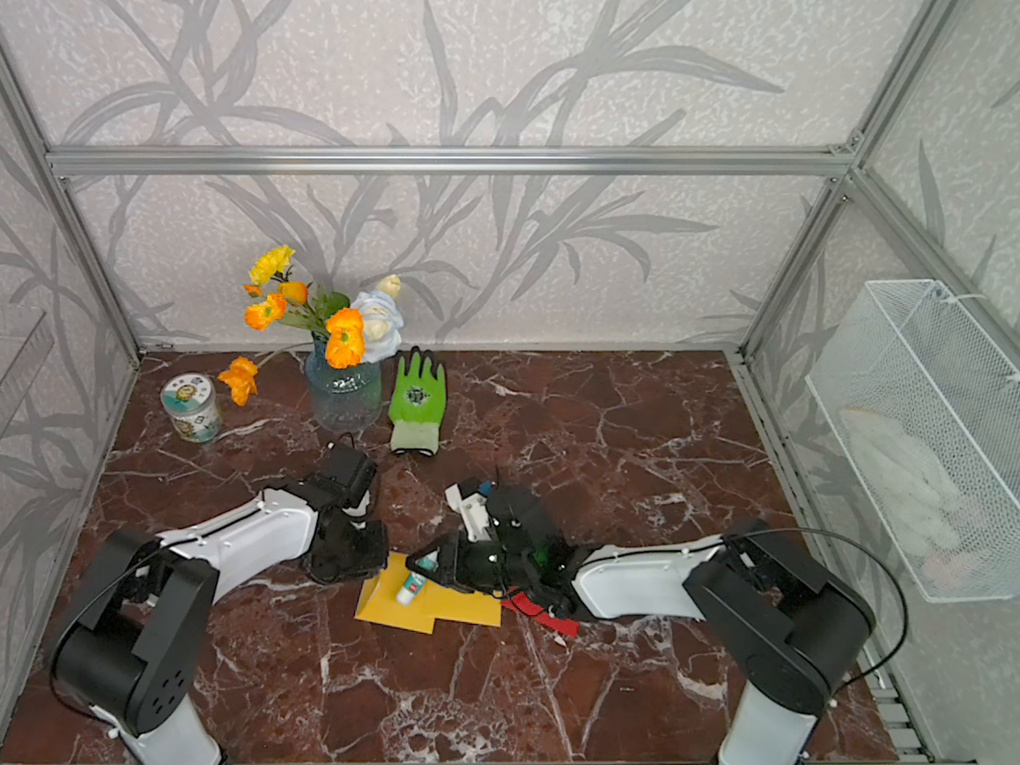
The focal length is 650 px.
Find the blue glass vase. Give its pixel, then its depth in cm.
(353, 396), 103.4 cm
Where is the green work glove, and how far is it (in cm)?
(417, 407), 113.8 cm
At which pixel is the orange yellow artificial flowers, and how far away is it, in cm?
(365, 328), 79.7 cm
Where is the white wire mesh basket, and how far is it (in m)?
(965, 496), 0.777 m
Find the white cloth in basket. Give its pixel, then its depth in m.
(919, 501), 0.770 m
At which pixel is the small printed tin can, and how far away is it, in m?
(193, 407), 1.048 m
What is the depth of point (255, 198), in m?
1.03
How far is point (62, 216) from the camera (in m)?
1.01
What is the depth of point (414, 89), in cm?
90.7
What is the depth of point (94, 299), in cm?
113.3
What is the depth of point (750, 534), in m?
0.53
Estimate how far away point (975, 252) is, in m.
0.79
